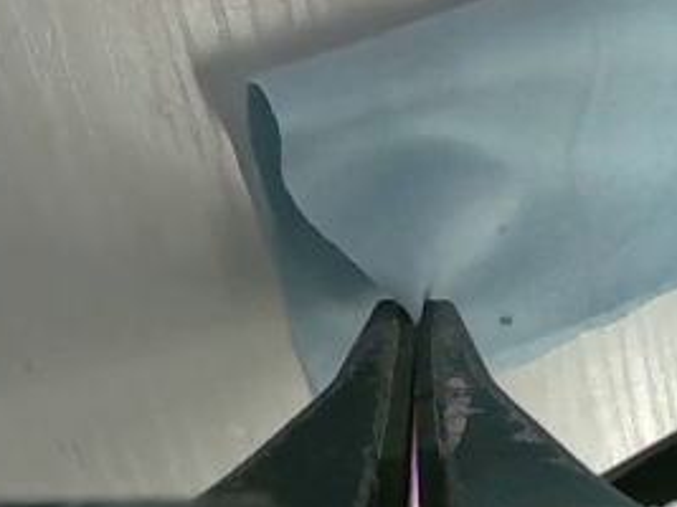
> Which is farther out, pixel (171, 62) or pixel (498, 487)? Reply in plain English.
Pixel (171, 62) is more distant.
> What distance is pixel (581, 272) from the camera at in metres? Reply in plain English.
0.17 m, roughly.
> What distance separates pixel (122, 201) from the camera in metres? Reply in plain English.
Depth: 0.14 m.
